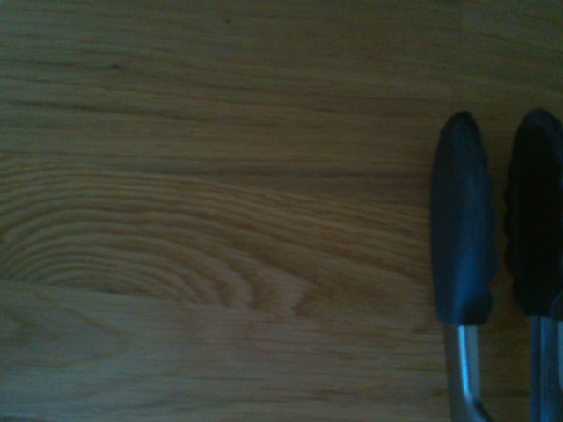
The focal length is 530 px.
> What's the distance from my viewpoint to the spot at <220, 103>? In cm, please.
23.0
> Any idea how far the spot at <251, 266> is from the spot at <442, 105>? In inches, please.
4.3
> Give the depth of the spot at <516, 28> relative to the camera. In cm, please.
24.0
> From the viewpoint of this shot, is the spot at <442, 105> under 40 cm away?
yes
